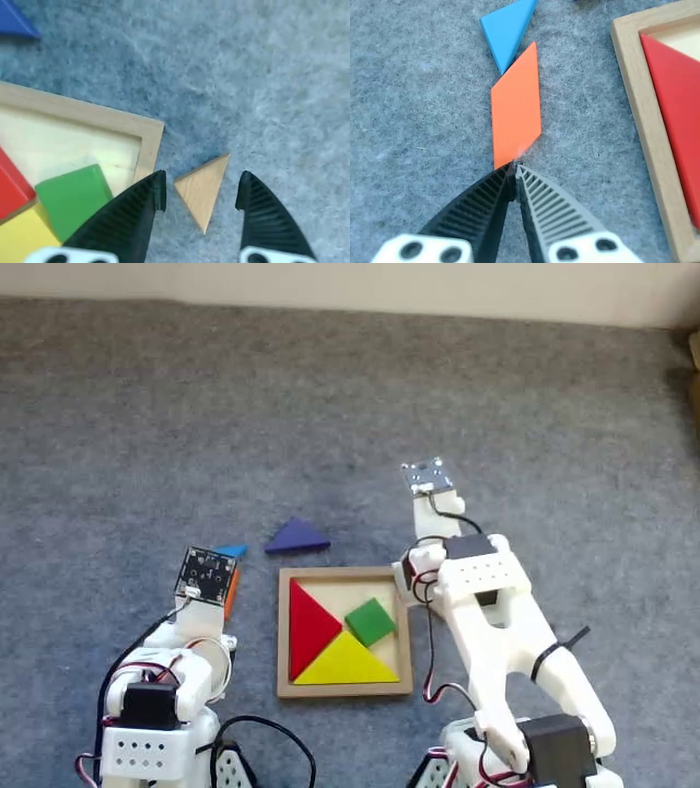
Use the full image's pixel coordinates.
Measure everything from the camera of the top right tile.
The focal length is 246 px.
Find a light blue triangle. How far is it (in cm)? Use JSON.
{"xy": [508, 27], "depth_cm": 12.9}
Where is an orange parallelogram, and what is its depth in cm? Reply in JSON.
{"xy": [515, 113], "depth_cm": 12.4}
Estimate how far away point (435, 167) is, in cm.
13.6
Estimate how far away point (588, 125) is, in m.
0.129
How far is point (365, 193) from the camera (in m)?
0.139
